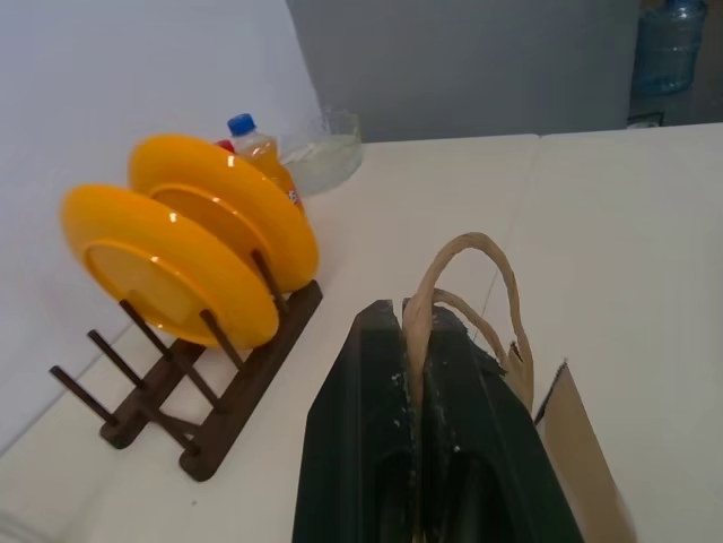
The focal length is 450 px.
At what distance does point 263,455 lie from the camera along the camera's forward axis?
336 mm

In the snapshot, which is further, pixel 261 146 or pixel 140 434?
pixel 261 146

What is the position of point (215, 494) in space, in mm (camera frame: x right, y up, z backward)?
(-106, -159, -322)

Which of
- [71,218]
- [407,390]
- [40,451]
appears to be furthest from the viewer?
[40,451]

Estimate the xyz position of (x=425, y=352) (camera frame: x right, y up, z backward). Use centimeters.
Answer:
(1.0, -1.2, -7.1)

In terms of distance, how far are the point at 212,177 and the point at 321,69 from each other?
513 mm

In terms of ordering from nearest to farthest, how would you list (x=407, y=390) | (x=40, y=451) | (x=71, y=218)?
(x=407, y=390) < (x=71, y=218) < (x=40, y=451)

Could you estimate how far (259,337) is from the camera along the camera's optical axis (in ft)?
1.20

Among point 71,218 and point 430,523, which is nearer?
point 430,523

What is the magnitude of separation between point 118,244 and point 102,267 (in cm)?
6.1

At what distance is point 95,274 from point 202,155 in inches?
5.18

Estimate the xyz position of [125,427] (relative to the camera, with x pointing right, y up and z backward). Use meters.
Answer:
(-0.199, -0.128, -0.374)

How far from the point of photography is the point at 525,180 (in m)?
0.53

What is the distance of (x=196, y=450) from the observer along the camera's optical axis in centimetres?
32.8

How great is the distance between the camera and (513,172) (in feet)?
1.81

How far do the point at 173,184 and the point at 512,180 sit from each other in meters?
0.38

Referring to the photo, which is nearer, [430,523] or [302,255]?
[430,523]

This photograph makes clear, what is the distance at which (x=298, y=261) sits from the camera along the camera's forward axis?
1.272 ft

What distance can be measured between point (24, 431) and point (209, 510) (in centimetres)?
24.5

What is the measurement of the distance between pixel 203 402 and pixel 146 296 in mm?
104

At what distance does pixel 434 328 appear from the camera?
0.07 m

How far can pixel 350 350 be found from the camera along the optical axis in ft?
0.24

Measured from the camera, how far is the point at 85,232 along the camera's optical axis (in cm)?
30.7
